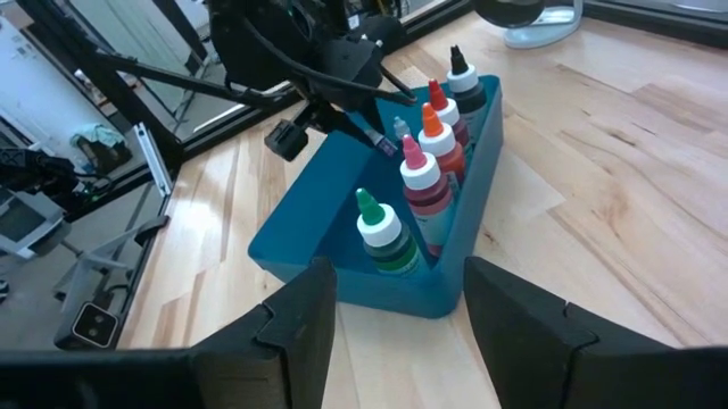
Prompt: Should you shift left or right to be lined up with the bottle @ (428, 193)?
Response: right

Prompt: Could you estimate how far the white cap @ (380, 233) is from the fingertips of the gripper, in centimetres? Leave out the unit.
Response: 13.3

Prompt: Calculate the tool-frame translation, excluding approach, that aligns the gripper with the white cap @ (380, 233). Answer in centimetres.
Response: 0.1 left, 4.5 down

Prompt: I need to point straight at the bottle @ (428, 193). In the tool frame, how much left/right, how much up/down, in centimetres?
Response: 3.5 right, 3.1 down

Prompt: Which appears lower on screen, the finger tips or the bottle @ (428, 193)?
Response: the finger tips

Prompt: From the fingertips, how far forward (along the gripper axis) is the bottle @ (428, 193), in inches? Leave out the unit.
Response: 6.4

